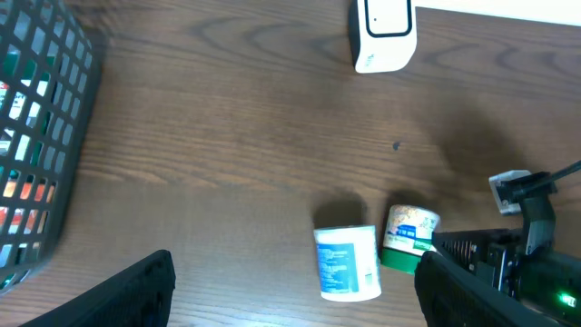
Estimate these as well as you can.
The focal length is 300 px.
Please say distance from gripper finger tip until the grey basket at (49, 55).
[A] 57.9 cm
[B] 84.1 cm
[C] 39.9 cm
C
